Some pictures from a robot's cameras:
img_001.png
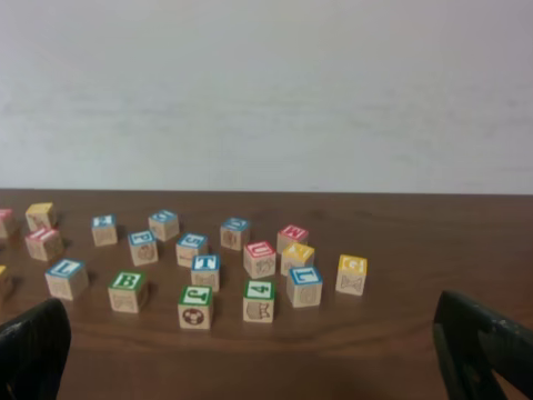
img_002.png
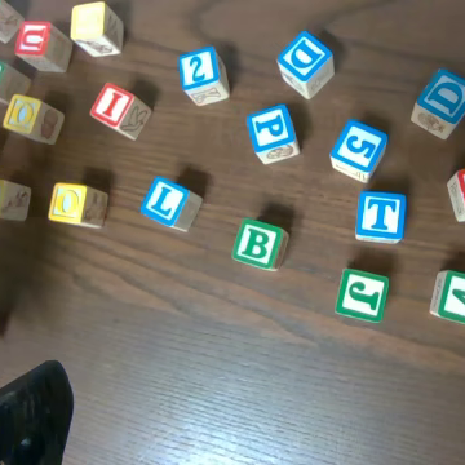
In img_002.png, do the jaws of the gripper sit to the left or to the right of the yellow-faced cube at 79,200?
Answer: right
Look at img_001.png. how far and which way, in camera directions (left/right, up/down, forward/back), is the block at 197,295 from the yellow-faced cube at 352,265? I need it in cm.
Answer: 16.8 cm to the left; 2.1 cm down; 4.6 cm back
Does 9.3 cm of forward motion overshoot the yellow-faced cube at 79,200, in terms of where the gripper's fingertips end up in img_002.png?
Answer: no
